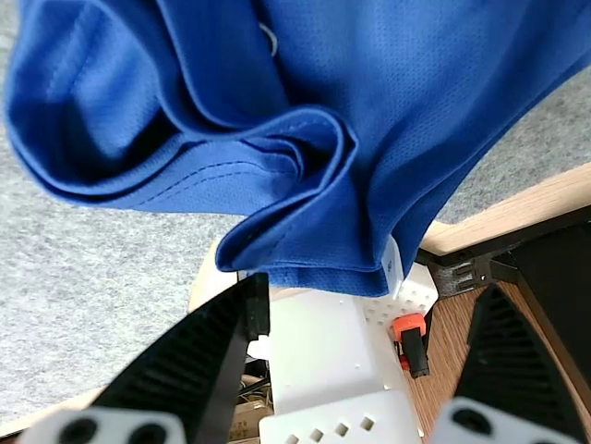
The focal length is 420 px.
Ranking the point at (148, 420) and the point at (72, 357) by depth, the farther comes out as the point at (72, 357).
The distance from the camera to the point at (536, 149) comes out to 17.9 centimetres.
The range from the camera to the point at (114, 275) is 19.5 centimetres.
With the point at (247, 333) set to zero depth, the point at (35, 397) sits at 17.5 centimetres.
Seen from the camera, the point at (189, 413) lies at a depth of 8.3 centimetres.
